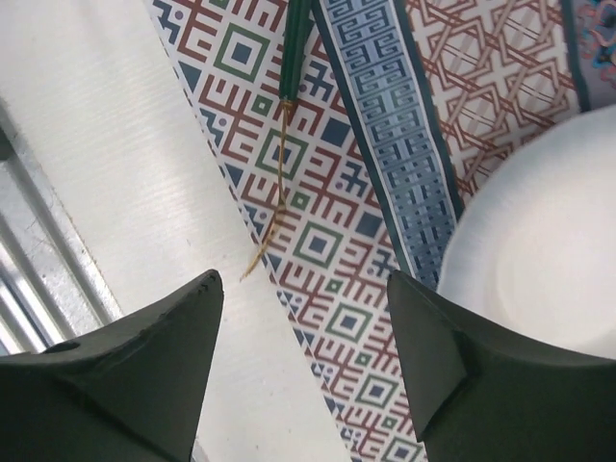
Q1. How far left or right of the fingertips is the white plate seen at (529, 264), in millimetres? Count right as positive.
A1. +146

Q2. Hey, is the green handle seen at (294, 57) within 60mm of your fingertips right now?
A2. No.

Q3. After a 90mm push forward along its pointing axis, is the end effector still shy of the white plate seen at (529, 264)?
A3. No.

